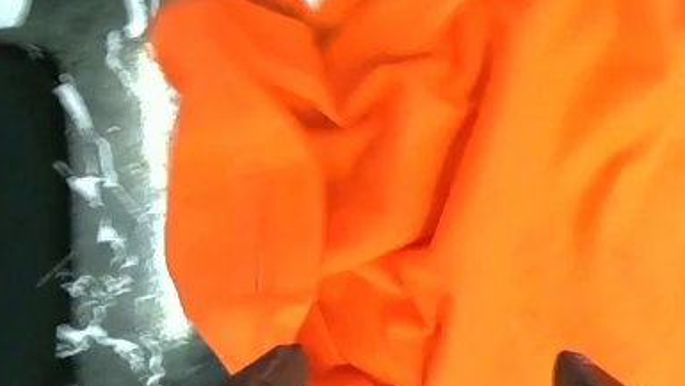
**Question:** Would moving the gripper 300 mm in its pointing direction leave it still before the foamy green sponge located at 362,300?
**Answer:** There isn't a foamy green sponge in this view.

**Question:** Lateral offset, tool tip to the orange cloth located at 668,146? Use a full sentence.
**Answer:** The side offset from the fingertips to the orange cloth located at 668,146 works out to 98 mm to the right.

